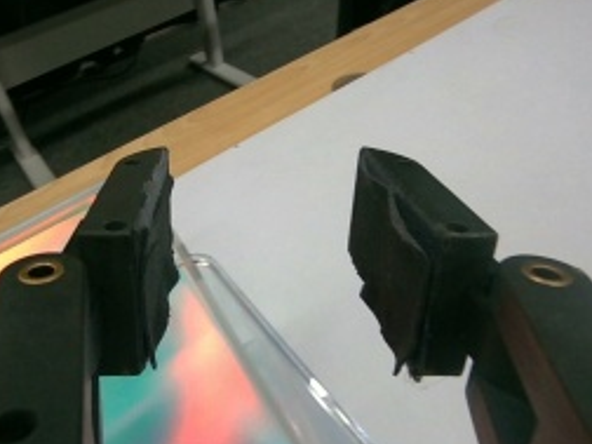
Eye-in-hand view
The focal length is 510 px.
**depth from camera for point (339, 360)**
The depth is 250 millimeters.

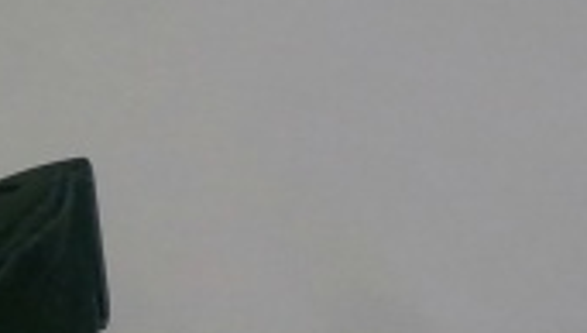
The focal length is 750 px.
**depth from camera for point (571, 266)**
The depth is 241 millimeters.

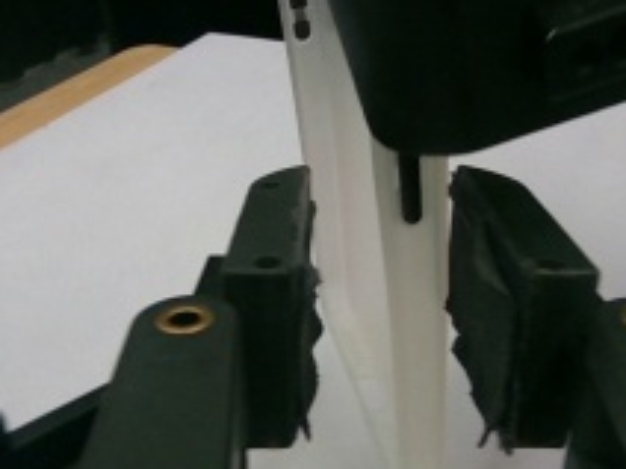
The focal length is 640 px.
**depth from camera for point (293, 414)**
The depth is 85 millimeters.

